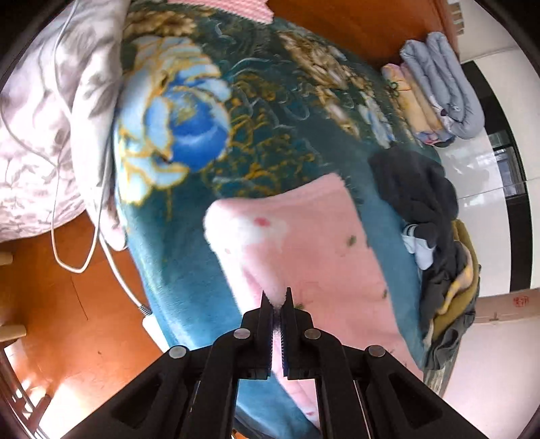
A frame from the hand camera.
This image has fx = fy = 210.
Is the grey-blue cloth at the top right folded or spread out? Folded up.
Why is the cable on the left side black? It's actually white, not black.
Estimate depth: the pink fleece garment @ (303, 243). Give it in mm. It's 170 millimeters away.
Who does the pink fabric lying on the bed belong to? The photo can't tell me who owns the pink fabric.
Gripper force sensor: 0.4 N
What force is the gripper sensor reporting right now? The gripper force sensor reads 0.4 N.
